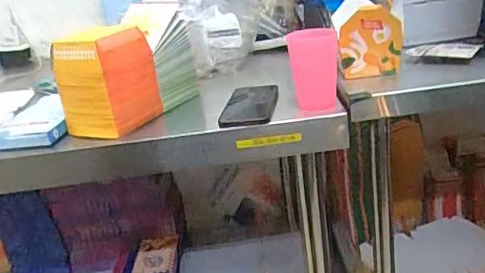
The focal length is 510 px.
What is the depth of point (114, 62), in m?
0.80
